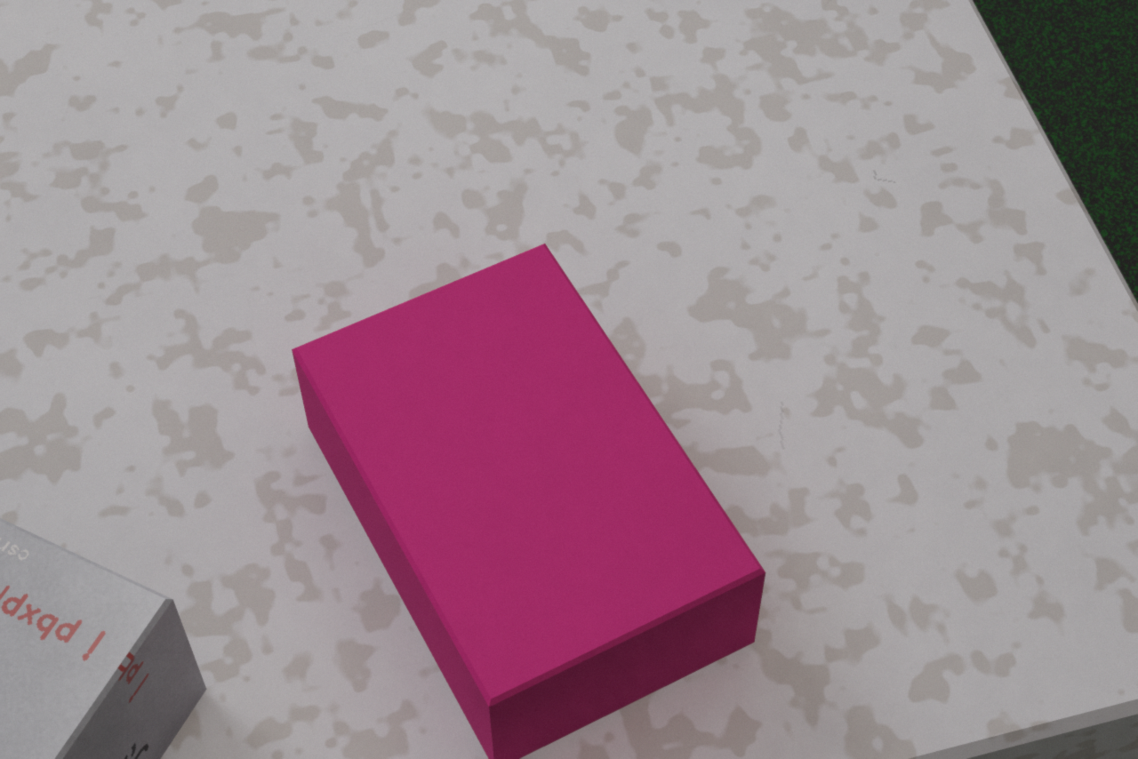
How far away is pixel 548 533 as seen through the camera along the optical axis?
33.3 cm

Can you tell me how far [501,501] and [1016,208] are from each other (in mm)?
142

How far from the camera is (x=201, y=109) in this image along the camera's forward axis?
427 millimetres

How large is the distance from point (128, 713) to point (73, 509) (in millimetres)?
63

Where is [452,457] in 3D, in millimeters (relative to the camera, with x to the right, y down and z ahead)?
(-21, 14, 342)

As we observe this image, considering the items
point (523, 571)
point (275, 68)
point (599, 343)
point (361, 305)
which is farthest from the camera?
point (275, 68)

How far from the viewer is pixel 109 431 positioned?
379mm

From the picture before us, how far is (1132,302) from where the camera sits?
39.5cm

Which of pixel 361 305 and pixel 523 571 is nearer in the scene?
pixel 523 571

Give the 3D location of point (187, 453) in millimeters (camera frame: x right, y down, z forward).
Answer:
(-75, 15, 376)

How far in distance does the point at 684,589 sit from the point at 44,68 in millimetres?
205

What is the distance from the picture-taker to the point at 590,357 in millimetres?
354

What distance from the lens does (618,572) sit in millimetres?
328

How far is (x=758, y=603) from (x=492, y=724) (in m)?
0.053

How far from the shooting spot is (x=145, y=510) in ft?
1.209

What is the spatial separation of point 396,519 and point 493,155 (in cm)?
11.3

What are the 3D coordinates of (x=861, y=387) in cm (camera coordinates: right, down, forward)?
(5.8, 0.2, 38.4)

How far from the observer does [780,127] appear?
1.387 feet

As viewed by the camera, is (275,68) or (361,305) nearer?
(361,305)

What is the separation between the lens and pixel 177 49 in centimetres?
43.7

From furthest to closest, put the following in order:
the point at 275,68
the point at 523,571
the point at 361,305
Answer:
the point at 275,68
the point at 361,305
the point at 523,571

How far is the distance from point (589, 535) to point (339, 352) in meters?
0.060
